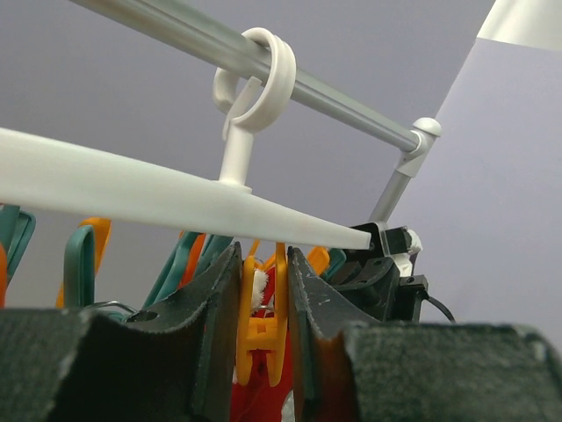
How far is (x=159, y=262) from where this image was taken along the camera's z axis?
1.964 ft

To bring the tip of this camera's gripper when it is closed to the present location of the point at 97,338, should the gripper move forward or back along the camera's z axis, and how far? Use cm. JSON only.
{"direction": "back", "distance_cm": 11.2}

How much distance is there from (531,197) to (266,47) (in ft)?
2.28

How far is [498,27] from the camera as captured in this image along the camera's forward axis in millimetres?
794

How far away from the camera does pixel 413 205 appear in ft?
2.80

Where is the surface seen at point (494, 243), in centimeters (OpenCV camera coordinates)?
(44.7, 6.4, 70.8)

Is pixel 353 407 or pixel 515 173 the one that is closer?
pixel 353 407

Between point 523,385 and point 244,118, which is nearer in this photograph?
point 523,385

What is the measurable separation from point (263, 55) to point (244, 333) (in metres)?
0.15

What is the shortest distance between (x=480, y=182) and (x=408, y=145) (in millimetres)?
479

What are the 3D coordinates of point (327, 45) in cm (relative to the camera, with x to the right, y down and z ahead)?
(8.2, -28.5, 58.0)

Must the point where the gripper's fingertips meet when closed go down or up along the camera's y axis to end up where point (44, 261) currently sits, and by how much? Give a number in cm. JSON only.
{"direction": "down", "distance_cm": 5.2}

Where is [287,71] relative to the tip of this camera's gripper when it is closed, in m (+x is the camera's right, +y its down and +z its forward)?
(0.010, -0.088, 0.020)

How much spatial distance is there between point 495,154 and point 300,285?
0.79 m

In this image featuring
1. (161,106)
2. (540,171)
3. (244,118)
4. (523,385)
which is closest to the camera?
(523,385)

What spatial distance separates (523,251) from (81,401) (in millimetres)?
811

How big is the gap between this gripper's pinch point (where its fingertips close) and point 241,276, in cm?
2.1

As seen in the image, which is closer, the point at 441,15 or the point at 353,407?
the point at 353,407

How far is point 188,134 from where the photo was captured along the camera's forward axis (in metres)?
0.51

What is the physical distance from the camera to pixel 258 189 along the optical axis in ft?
2.10

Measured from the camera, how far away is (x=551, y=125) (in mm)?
662

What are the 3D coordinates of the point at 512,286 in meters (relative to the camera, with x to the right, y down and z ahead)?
(0.464, 0.145, 0.678)

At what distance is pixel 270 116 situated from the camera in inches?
6.97

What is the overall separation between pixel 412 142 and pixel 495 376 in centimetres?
37.2

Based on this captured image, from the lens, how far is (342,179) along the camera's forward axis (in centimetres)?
75.7

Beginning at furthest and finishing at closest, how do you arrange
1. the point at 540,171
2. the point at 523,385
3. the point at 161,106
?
the point at 540,171
the point at 161,106
the point at 523,385

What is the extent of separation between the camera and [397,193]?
0.41 meters
